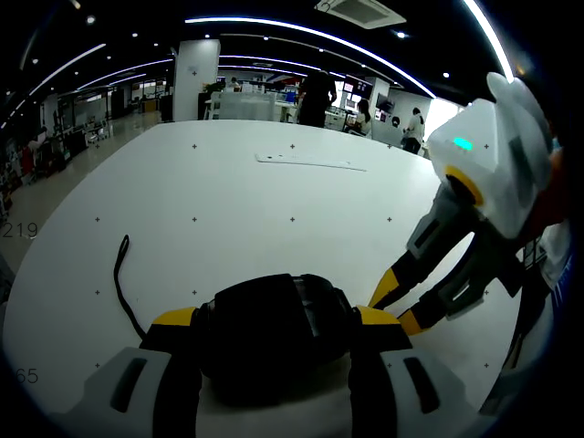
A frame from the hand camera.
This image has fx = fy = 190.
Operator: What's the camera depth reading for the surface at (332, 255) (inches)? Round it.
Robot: 8 in
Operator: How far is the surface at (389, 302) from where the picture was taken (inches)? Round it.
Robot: 5 in
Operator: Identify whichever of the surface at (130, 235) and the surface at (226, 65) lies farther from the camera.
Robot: the surface at (226, 65)
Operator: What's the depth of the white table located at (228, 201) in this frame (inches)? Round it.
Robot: 10 in
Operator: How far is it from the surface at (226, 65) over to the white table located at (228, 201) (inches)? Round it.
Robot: 275 in
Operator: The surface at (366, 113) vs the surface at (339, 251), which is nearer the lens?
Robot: the surface at (339, 251)
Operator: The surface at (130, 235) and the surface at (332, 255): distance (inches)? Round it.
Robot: 10 in
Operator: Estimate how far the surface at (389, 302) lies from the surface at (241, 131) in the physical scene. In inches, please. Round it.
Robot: 26 in
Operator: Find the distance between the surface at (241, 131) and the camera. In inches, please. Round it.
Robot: 25 in
